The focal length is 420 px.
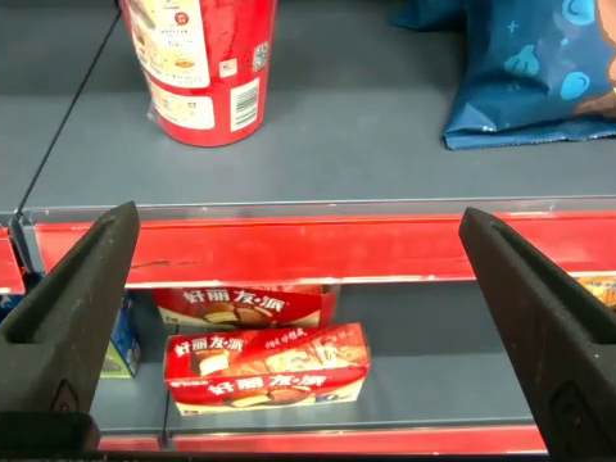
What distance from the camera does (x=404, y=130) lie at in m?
0.26

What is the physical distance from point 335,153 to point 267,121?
0.05 m

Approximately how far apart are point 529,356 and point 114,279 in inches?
3.82

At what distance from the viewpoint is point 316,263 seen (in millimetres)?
224

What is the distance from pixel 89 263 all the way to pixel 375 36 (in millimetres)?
325

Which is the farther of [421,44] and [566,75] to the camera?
[421,44]

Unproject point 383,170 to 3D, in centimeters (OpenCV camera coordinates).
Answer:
(4.2, -3.4, 23.8)

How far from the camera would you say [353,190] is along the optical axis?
0.23 meters

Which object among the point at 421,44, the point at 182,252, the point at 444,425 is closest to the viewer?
the point at 182,252

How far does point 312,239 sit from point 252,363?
0.27 metres

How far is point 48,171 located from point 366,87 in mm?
215

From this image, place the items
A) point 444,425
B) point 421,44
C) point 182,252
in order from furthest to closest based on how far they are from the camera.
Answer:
1. point 444,425
2. point 421,44
3. point 182,252

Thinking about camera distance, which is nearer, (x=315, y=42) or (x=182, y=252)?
(x=182, y=252)

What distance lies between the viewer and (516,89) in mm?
239

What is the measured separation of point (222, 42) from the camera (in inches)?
7.90

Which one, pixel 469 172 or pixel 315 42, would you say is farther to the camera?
pixel 315 42

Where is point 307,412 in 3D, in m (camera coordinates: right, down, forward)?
(-0.001, 0.220, 0.502)

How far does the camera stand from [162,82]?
0.21m

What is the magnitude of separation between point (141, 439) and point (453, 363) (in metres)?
0.40

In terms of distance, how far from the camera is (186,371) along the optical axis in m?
0.43

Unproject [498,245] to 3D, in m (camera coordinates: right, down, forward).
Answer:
(0.047, 0.004, 0.107)

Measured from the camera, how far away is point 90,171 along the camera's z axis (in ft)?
0.77

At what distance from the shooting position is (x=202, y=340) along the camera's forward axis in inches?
17.89
